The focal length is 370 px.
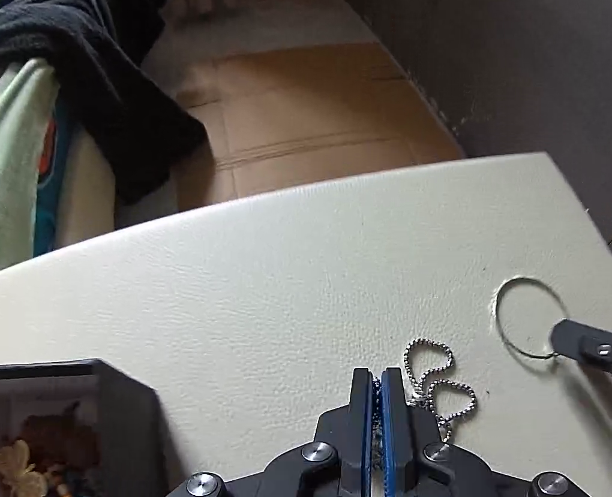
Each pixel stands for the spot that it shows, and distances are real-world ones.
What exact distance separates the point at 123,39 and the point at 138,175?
0.351 m

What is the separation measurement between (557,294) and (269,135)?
2.534ft

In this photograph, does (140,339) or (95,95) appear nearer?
(140,339)

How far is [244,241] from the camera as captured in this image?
0.636ft

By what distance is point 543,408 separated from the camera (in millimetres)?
147

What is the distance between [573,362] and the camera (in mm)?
158

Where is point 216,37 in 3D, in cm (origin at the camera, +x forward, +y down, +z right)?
(111.5, -73.1, -33.8)

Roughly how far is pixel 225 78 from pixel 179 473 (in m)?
1.051

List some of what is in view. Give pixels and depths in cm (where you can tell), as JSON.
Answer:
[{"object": "silver chain", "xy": [440, 388]}, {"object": "worktop", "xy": [251, 286], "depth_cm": 18.1}]

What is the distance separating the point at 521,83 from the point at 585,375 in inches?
26.02

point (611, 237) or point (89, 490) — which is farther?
point (611, 237)

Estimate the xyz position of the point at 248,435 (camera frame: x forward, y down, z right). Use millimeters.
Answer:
(146, 80, -28)

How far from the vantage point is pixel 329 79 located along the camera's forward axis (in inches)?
38.70

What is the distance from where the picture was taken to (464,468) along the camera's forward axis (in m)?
0.059

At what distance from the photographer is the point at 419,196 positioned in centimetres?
21.1

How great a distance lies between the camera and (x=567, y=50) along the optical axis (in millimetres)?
461

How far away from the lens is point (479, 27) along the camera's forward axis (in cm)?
66.1

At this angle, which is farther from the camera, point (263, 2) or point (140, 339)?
point (263, 2)
